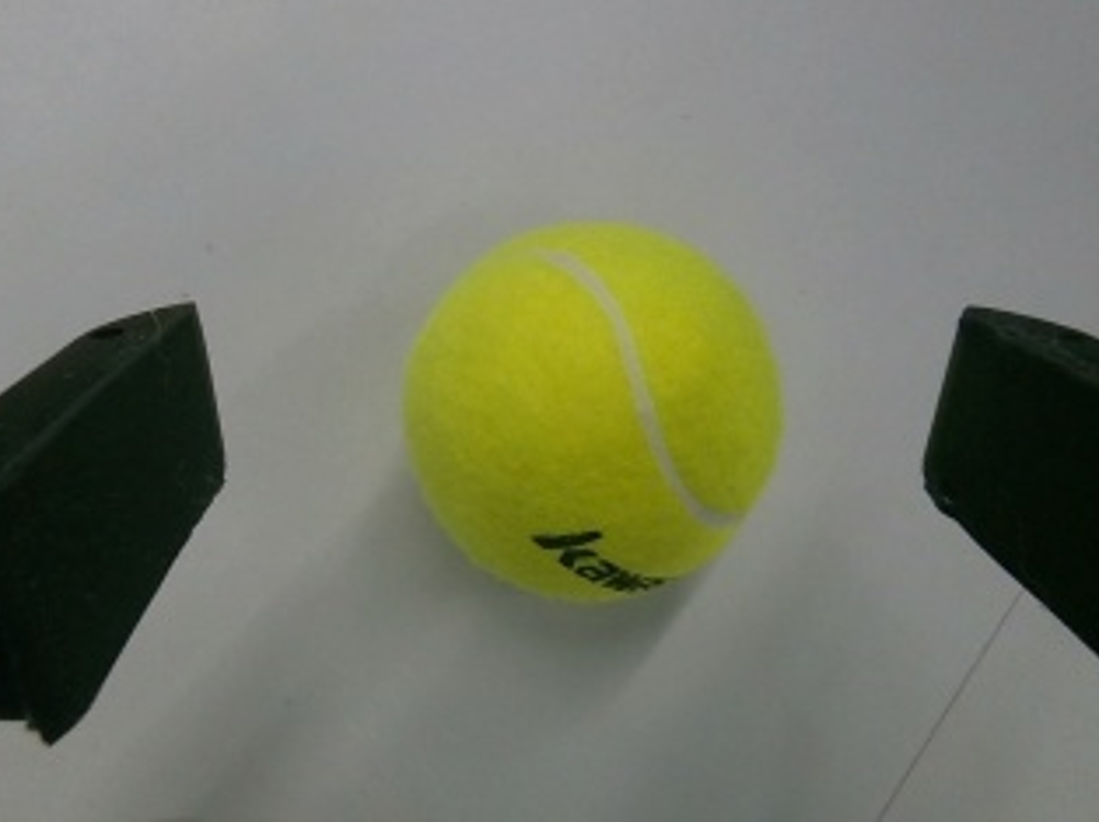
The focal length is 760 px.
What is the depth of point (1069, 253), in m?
0.209
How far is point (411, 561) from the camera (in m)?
0.155
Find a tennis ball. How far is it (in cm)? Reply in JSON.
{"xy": [593, 411], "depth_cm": 10.6}
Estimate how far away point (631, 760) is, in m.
0.148
